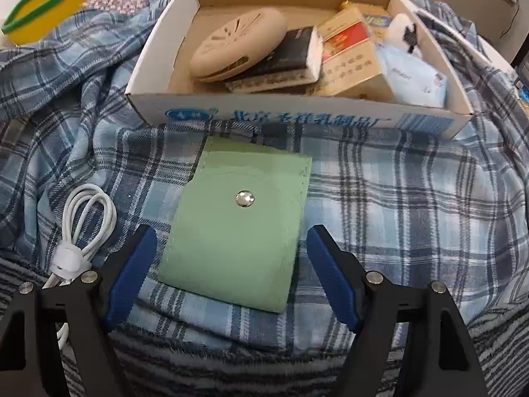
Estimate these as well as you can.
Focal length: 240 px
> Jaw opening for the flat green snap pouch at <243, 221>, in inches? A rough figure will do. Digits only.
3
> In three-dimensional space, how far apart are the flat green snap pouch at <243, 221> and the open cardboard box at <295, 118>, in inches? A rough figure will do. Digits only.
3
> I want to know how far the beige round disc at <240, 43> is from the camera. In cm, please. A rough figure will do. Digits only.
14
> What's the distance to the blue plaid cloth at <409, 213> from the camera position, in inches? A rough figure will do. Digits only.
5
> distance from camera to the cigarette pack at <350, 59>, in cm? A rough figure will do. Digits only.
13
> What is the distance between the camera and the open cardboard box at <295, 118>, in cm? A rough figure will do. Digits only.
14
